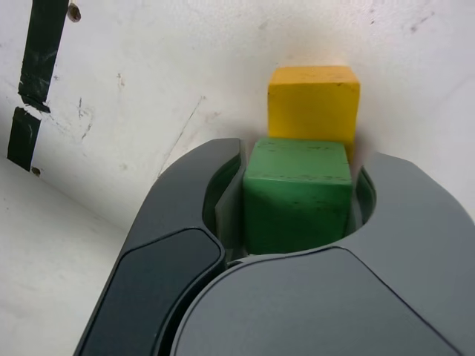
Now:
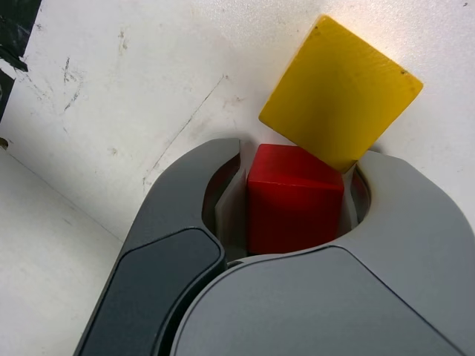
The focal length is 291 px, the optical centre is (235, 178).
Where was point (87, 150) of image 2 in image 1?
[104, 168]
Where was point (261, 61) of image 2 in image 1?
[229, 82]
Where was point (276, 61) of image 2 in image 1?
[240, 81]
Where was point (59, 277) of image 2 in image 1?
[92, 279]
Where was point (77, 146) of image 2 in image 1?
[95, 166]
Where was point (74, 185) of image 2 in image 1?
[96, 199]
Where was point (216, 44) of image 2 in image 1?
[192, 73]
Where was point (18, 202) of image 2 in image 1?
[51, 219]
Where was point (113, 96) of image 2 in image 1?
[119, 123]
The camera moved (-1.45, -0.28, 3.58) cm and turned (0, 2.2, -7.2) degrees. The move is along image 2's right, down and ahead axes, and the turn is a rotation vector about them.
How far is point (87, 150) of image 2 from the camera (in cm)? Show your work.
In image 1: (104, 168)
Lens distortion: small
With the camera's turn undone = (104, 168) rotated by (0, -2.2, 7.2) degrees = (93, 150)
Parallax in x = 93 - 87 = 6 px, too small to triangulate
Depth by eye ≈ 17.6 cm
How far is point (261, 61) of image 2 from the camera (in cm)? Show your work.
In image 1: (229, 82)
Lens distortion: small
With the camera's turn undone = (229, 82) rotated by (0, -2.2, 7.2) degrees = (230, 81)
Parallax in x = 230 - 261 = -31 px
Pixels from centre = 230 - 235 = -5 px
Depth = (focal length · move right - pixels from centre · move ahead) / parallax = (291 · (-1.45) - (-5) · 3.58) / (-31) = (-421.95 - (-17.9)) / (-31) = -404.05 / (-31) = 13.0 cm
